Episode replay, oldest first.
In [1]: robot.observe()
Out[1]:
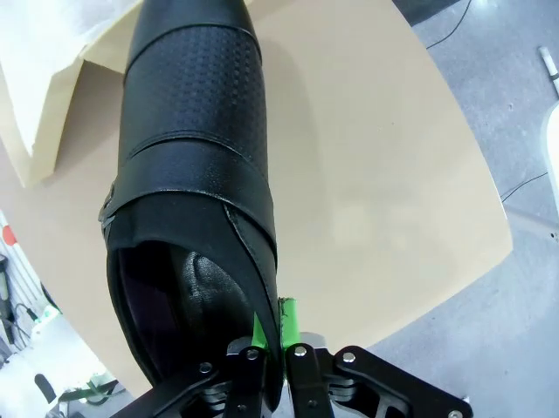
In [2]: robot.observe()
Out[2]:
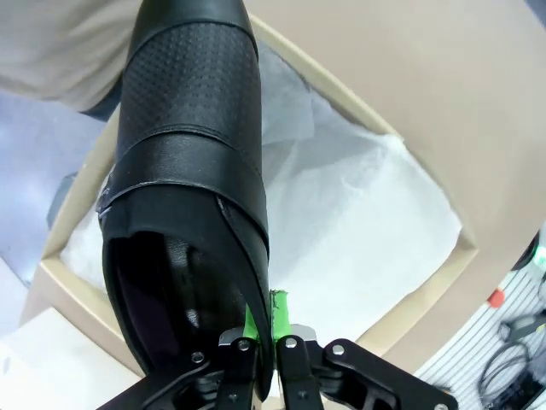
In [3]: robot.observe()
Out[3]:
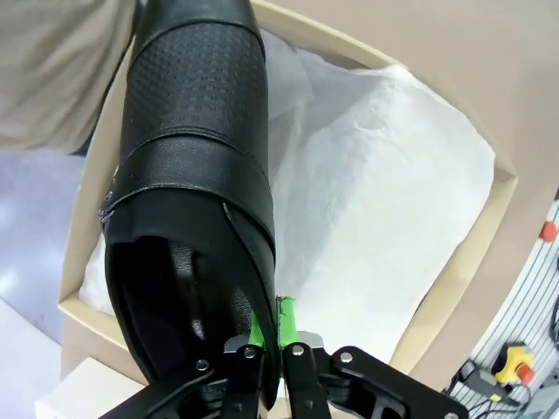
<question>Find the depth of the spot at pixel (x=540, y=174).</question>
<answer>13.2 inches</answer>
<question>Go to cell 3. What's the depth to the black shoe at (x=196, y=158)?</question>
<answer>4.0 inches</answer>
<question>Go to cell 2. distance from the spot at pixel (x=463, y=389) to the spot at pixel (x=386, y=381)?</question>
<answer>32.5 inches</answer>
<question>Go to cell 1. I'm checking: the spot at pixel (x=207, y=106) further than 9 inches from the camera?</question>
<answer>No</answer>
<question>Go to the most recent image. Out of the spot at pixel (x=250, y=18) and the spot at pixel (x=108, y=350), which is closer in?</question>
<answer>The spot at pixel (x=250, y=18)</answer>
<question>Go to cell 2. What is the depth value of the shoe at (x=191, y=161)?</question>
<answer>3.8 inches</answer>
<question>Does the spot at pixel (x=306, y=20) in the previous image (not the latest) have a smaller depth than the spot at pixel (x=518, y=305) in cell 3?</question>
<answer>Yes</answer>
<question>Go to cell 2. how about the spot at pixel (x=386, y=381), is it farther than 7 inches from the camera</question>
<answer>No</answer>
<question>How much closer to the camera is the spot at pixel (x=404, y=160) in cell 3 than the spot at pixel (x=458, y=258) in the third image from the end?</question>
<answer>3.7 inches</answer>
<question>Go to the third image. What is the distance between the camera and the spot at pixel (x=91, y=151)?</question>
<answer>9.2 inches</answer>
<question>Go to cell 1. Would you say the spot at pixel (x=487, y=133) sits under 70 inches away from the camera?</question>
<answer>Yes</answer>
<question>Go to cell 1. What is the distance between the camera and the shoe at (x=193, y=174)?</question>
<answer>3.9 inches</answer>
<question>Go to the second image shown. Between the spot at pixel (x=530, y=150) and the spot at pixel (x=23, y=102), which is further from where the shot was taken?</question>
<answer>The spot at pixel (x=23, y=102)</answer>
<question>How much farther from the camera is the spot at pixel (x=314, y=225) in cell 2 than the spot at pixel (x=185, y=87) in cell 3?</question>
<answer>5.9 inches</answer>
